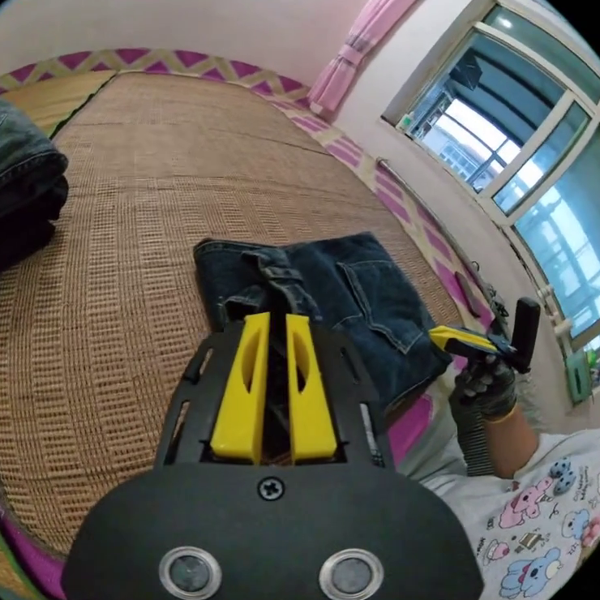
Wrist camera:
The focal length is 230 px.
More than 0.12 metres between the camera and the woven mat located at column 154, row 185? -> yes
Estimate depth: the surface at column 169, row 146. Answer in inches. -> about 15.4 inches
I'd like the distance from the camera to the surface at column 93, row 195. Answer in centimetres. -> about 24.0 centimetres
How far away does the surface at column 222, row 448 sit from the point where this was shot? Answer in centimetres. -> about 5.7 centimetres
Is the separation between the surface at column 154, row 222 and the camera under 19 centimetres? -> no
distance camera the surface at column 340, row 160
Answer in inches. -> about 35.2 inches
